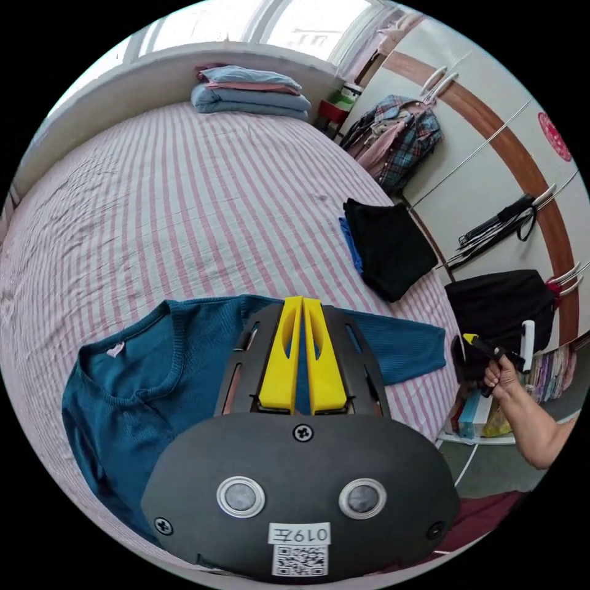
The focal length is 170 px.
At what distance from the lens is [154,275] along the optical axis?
0.910 feet

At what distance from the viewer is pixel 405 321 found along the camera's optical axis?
451 mm

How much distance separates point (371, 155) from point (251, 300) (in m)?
1.347

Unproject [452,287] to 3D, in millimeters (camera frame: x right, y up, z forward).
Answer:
(1114, 82, 951)

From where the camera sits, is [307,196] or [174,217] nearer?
[174,217]

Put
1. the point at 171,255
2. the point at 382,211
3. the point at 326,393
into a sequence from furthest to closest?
the point at 382,211
the point at 171,255
the point at 326,393

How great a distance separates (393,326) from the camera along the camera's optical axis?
0.433 m

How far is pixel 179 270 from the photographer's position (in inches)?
11.85

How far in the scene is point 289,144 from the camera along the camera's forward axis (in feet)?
1.801

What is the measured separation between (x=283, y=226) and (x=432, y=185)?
53.12 inches

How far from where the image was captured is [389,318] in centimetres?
43.2

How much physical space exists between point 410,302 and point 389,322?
143mm

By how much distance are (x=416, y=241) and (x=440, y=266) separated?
932mm

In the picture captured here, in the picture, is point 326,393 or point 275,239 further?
point 275,239

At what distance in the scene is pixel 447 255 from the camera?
40.98 inches

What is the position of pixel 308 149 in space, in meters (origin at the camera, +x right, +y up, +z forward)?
(0.043, 0.636, 0.575)

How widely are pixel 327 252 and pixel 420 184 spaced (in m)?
1.299

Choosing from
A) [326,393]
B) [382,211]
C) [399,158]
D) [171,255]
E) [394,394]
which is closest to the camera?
[326,393]

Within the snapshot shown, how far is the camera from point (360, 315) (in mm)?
401

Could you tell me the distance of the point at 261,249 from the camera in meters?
0.380

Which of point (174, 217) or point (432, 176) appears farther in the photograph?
point (432, 176)

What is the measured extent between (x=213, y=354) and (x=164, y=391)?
0.386 ft

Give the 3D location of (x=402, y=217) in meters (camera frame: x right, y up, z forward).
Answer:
(0.384, 0.300, 0.531)
